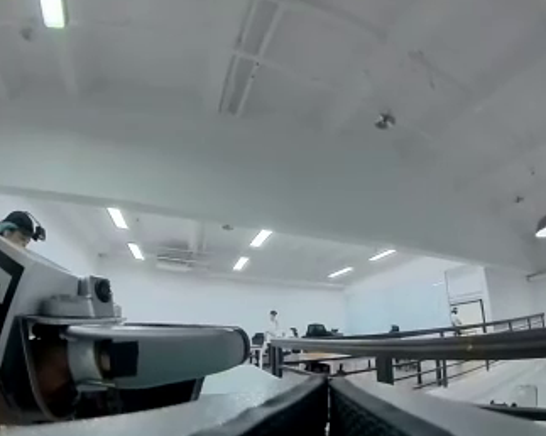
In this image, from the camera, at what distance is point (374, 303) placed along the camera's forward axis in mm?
6118

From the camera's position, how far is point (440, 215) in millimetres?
3803

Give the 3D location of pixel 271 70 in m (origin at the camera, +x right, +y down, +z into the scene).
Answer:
(-0.060, -1.683, 2.799)

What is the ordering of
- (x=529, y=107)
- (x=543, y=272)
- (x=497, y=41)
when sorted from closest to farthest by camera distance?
(x=497, y=41) → (x=529, y=107) → (x=543, y=272)

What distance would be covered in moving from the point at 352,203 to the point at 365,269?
3.486 meters

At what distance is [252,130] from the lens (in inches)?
125.72

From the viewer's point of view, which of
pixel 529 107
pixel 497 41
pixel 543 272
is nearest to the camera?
pixel 497 41

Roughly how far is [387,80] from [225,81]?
1.883m

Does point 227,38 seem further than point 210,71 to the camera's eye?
No

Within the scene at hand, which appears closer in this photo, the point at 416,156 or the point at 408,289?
the point at 416,156

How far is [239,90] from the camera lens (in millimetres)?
2881

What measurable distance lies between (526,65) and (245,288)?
7500 millimetres

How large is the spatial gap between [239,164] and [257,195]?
0.419 meters

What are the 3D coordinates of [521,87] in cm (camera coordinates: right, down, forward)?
(312.4, -188.5, 228.7)

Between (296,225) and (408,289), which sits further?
(408,289)

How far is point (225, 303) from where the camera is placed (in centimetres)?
693.1

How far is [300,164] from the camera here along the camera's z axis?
3.247 m

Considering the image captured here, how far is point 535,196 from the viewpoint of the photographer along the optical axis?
3.856 m

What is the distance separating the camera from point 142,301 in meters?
6.438

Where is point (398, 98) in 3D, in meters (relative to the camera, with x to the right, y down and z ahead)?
(1.556, -1.597, 2.978)

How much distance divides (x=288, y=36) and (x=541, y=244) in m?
7.853

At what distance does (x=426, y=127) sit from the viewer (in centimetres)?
327.8

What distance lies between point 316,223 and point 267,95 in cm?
169.6
